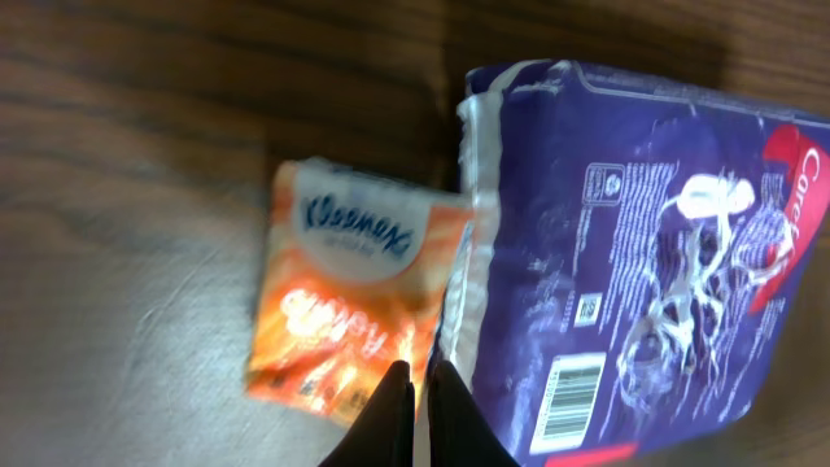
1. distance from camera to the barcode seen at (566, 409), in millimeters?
It's about 121 mm away.
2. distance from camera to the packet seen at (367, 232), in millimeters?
It's about 115 mm away.
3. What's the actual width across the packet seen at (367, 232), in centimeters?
5.0 cm, roughly.
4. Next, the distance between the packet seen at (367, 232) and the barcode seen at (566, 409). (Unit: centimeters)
Roughly 7.6 cm.
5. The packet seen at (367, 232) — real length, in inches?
It's about 2.8 in long.
